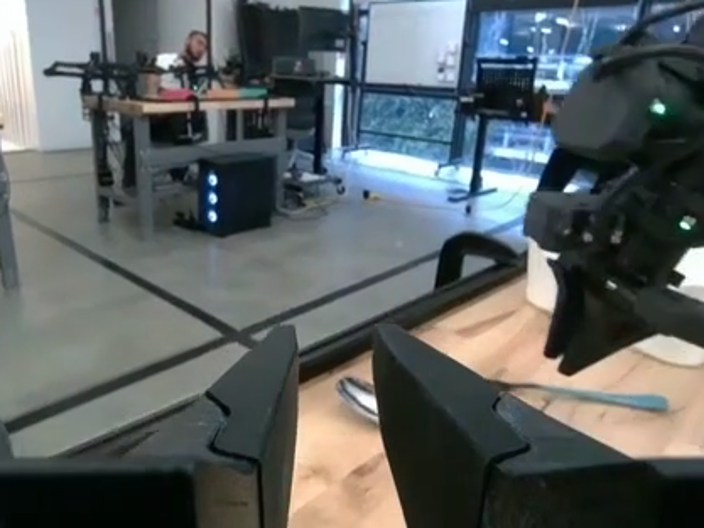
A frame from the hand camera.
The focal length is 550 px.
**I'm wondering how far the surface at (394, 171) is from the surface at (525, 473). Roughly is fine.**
5.3 m

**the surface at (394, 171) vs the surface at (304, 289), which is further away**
the surface at (394, 171)

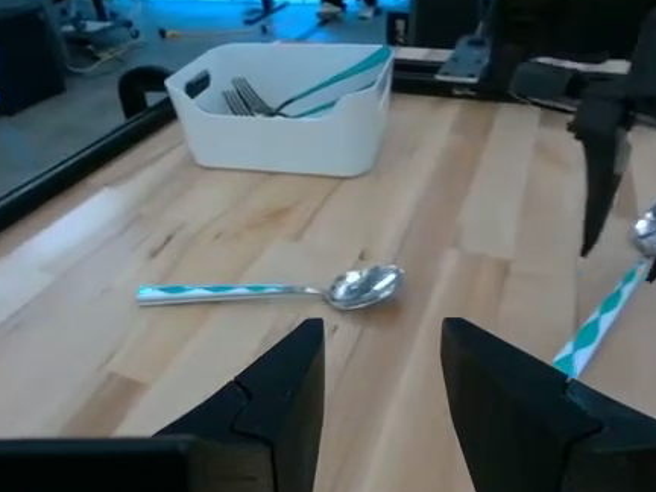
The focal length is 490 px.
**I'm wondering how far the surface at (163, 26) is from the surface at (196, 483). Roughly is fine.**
4.6 m

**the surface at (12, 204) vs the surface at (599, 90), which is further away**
the surface at (12, 204)

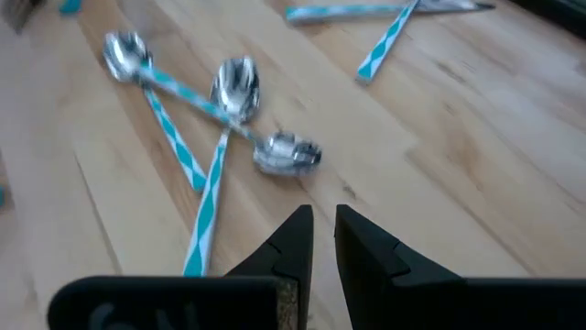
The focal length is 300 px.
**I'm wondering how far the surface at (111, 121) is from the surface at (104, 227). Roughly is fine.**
0.1 m

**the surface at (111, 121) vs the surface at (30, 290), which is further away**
the surface at (111, 121)

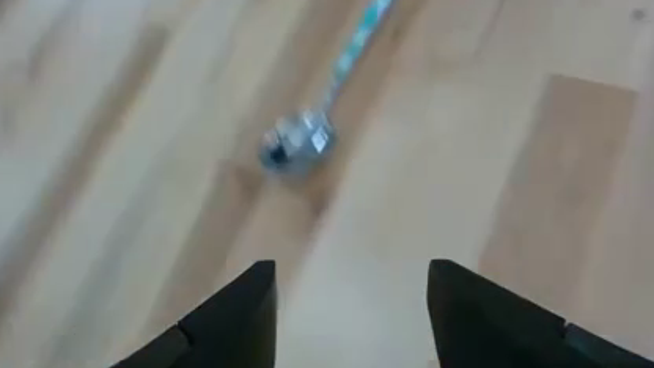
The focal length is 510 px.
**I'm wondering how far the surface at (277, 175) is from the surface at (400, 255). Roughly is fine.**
0.1 m

